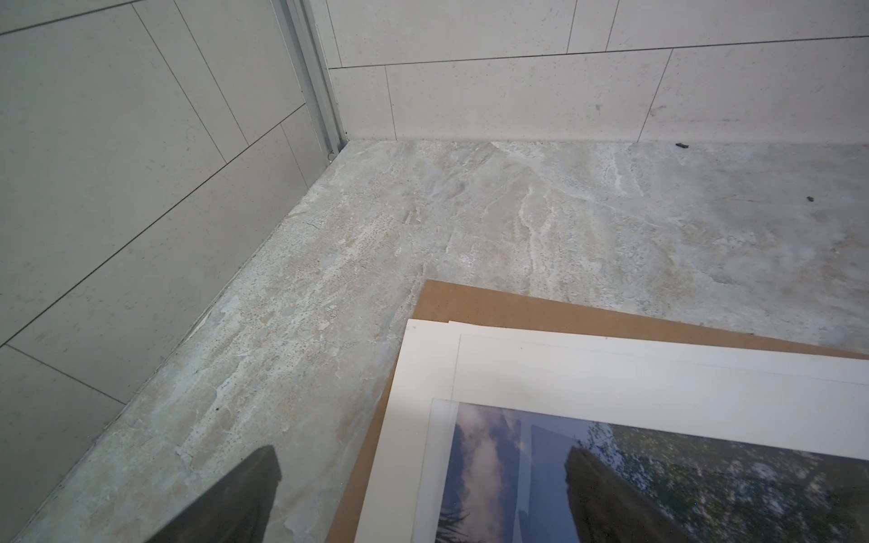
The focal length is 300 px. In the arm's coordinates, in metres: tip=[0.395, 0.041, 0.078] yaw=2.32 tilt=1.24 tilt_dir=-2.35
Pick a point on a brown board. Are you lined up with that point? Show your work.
Brown board: at (517, 306)
Spot straight below the gripper: (434, 511)
Error right in the picture ≈ 0.063 m
Error up in the picture ≈ 0.108 m
Picture right, in the arm's axes = (cos(yaw), sin(yaw)) = (cos(2.32), sin(2.32)) = (-0.681, 0.732)
Picture up, in the arm's axes = (-sin(yaw), cos(yaw)) = (-0.732, -0.681)
Move = error right × picture right + error up × picture up = 0.063 × (-0.681, 0.732) + 0.108 × (-0.732, -0.681) = (-0.122, -0.027) m
Goal = tip + move = (0.395, 0.041) + (-0.122, -0.027) = (0.273, 0.014) m
Length of the move = √((-0.122)² + (-0.027)²) = 0.125 m
Lined up (within 0.02 m)? 0.125 ≥ 0.02, so no
